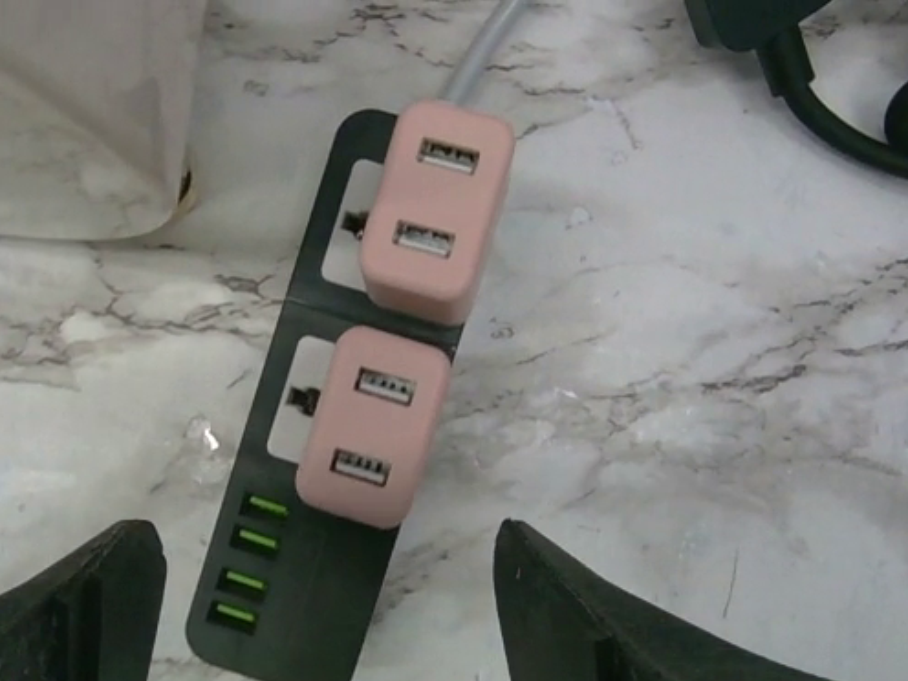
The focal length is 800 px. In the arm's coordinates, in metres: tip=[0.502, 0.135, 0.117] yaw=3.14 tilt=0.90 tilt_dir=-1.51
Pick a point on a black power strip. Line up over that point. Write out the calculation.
Black power strip: pixel (297, 562)
Going straight down, the gripper lands at: (336, 529)
Gap right in the image ≈ -0.016 m
Gap up in the image ≈ -0.013 m
Image right, in the arm's axes = (cos(yaw), sin(yaw)) = (cos(3.14), sin(3.14)) = (-1.000, 0.002)
Image up, in the arm's axes = (-sin(yaw), cos(yaw)) = (-0.002, -1.000)
Move = gap right × image right + gap up × image up = -0.016 × (-1.000, 0.002) + (-0.013) × (-0.002, -1.000) = (0.016, 0.013) m
Target = tip + move = (0.502, 0.135) + (0.016, 0.013) = (0.518, 0.148) m
Length of the move = √(0.016² + 0.013²) = 0.021 m
Already lined up (within 0.02 m)? 0.021 ≥ 0.02, so no
